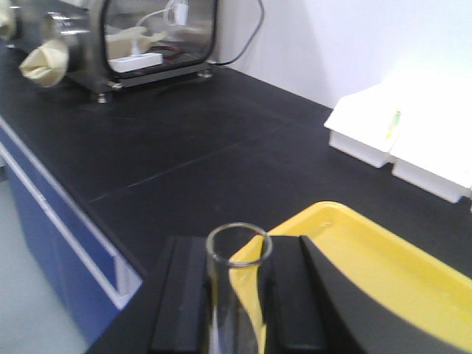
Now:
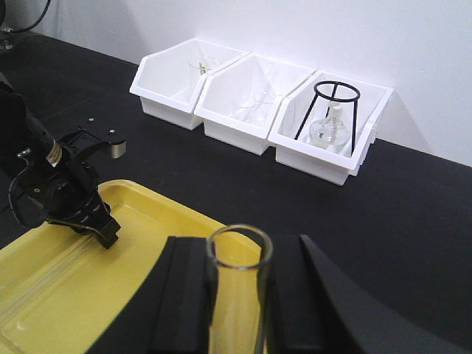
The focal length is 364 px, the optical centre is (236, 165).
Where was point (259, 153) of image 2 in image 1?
[453, 201]
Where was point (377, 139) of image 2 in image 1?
out of view
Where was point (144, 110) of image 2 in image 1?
[331, 143]
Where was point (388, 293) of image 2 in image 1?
out of view
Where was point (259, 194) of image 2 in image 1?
[461, 240]
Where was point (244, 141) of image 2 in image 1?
[438, 187]
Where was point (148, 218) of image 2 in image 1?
[357, 241]
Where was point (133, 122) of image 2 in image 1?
[322, 152]
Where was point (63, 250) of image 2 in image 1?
hidden
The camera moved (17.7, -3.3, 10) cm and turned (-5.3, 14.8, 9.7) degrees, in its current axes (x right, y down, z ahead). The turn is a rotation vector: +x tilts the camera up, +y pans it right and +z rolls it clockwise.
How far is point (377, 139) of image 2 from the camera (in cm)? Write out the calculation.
In image 1: out of view, so can't triangulate
Estimated depth ≈ 77.2 cm
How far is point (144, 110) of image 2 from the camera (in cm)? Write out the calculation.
In image 1: (331, 143)
Lens distortion: small
Corrected for the turn = (331, 143) rotated by (5.3, -14.8, -9.7) degrees = (228, 103)
Disparity in x = 228 − 144 = 84 px
Pixels from centre = 228 − 236 = -8 px
Depth = (focal length × move right − pixels from centre × move ahead) / disparity = (364 × 17.7 − (-8) × 10) / 84 = (6442.8 − (-80)) / 84 = 6522.8 / 84 = 77.7 cm
